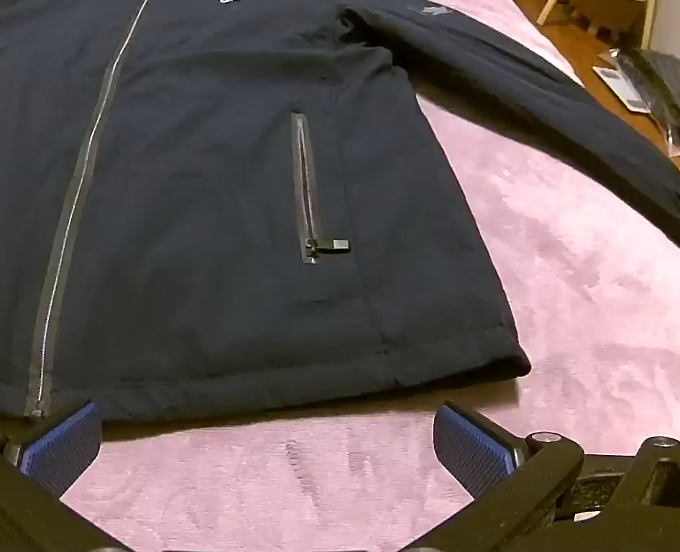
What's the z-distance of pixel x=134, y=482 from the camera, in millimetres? 259 mm
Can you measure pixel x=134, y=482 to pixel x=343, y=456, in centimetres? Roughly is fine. 12 cm
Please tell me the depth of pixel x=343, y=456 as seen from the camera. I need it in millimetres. 286 mm
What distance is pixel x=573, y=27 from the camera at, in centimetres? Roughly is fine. 194 cm
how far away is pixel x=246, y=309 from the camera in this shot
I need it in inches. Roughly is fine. 12 in
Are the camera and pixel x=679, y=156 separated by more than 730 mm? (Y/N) Y
